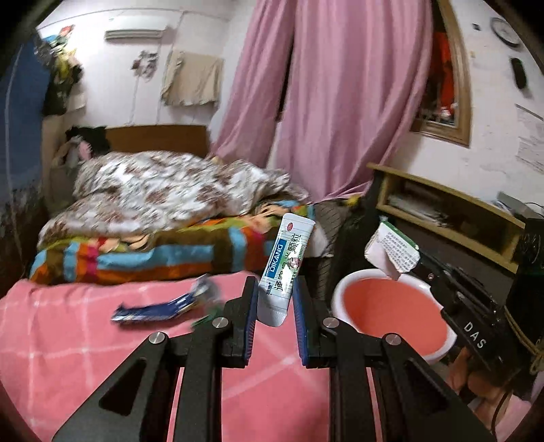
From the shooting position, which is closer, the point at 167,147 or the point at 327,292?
the point at 327,292

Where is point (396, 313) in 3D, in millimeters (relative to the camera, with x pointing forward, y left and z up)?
(437, -316, -215)

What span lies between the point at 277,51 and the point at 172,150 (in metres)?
1.639

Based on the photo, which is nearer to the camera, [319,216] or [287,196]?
[319,216]

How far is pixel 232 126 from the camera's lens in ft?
5.444

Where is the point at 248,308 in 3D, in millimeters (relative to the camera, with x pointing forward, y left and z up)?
(89, 11, -36)

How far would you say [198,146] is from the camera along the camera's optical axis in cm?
235.0

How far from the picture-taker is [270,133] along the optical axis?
1.520 m

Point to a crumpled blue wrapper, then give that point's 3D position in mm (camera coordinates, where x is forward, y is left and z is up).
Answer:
[156, 308], at (225, 149, -101)

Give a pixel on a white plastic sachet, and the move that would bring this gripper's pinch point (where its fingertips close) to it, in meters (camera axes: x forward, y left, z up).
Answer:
(285, 269), offset (-0.001, -0.008, 0.010)

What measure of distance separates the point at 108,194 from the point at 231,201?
71.1cm

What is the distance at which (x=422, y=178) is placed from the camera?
50.8 cm

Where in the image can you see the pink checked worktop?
[61, 340]

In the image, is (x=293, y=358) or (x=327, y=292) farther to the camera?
(x=327, y=292)

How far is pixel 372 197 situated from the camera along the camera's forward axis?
0.691 meters

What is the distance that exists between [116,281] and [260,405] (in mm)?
545

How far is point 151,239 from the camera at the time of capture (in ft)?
1.823

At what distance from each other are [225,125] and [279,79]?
2.181 ft

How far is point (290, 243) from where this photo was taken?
0.452 ft

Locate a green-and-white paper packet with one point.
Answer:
(391,250)

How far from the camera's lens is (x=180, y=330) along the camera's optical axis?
0.209m
